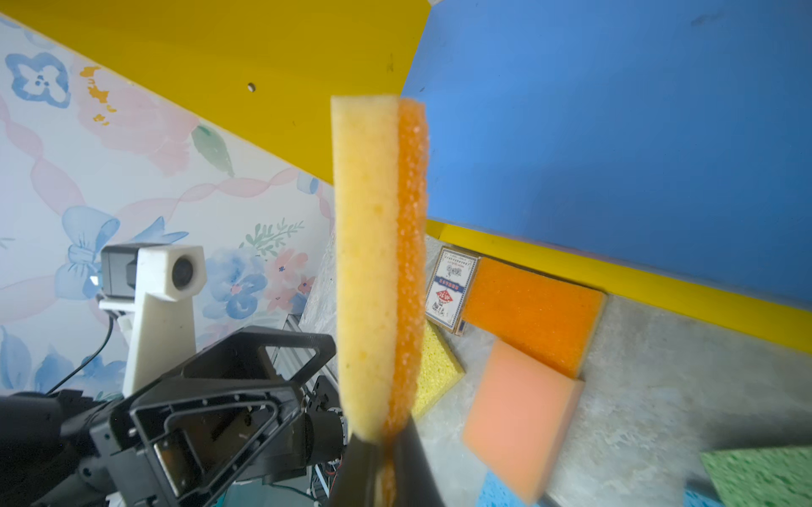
A grasp on the orange sponge at column 539, row 312 requires a jaw opening of about 6.8cm.
In camera coordinates, the pale yellow sponge at column 441, row 370 has a depth of 32.4cm.
The camera depth at the orange sponge at column 539, row 312 is 26.1cm.
